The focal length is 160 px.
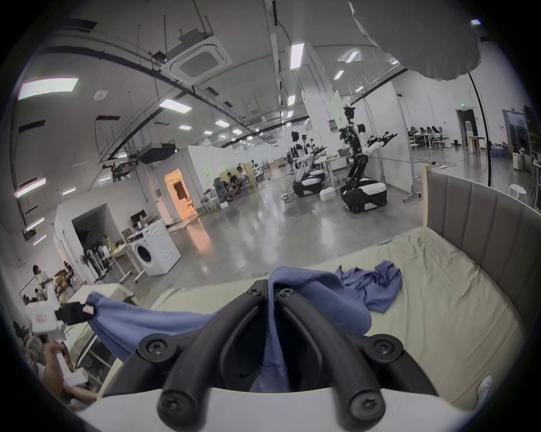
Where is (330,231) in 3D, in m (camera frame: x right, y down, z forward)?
(0.803, 0.198, 2.030)

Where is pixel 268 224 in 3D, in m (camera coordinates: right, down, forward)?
(-0.039, 0.150, 3.044)

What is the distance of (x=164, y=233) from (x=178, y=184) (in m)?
5.16

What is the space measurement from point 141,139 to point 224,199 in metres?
5.15

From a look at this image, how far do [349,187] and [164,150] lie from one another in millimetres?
6914

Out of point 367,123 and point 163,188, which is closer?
point 367,123

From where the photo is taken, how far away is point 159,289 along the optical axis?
6.251 feet

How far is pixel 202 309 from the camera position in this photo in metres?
0.76

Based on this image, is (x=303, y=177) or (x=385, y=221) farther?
(x=303, y=177)

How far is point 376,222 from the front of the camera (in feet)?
5.76

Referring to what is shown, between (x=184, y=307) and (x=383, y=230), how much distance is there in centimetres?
205.0

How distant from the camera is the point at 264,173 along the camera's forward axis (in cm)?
697.8

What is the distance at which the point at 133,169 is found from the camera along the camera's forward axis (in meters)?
5.37

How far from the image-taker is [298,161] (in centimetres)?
357.4

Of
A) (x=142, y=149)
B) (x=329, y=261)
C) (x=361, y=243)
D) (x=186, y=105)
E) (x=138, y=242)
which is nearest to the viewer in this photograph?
(x=329, y=261)

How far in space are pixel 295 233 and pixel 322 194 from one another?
1.23 m

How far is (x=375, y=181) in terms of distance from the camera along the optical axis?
84.79 inches

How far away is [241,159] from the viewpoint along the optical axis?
23.503ft

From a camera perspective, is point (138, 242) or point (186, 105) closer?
point (138, 242)

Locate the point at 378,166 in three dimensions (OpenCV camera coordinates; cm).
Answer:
(221.6, -103.1, 271.9)

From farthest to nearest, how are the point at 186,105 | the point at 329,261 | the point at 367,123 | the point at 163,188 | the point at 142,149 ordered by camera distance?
the point at 163,188, the point at 142,149, the point at 186,105, the point at 367,123, the point at 329,261

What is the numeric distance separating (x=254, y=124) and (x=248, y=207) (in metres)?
4.93

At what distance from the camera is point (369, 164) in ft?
10.18
